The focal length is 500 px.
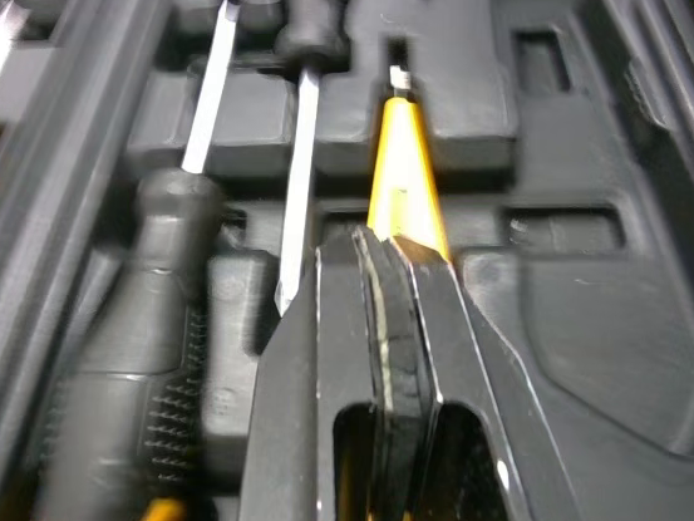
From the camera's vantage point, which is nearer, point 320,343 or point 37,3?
point 320,343

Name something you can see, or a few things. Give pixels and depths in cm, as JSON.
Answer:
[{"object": "slim yellow screwdriver", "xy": [405, 162], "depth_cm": 11.1}]

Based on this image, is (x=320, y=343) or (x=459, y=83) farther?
(x=459, y=83)

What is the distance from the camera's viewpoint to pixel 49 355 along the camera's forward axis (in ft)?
0.311

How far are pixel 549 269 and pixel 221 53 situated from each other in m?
0.111

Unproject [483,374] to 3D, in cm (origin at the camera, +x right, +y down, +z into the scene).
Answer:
(1.7, 1.4, 6.0)

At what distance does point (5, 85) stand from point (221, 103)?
0.200ft

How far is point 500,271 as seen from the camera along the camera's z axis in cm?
10.6

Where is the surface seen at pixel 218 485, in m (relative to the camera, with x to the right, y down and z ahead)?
(-0.023, 0.040, 0.085)

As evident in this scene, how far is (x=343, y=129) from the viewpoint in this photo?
123 mm

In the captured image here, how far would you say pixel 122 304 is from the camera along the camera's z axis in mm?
86

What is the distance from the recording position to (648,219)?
11.4 centimetres

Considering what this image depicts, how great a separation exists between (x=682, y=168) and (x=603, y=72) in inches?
1.84

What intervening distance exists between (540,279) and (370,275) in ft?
0.173

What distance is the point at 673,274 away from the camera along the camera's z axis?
0.347ft

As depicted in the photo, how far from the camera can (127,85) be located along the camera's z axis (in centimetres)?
13.2

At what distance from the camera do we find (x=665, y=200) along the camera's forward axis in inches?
4.41
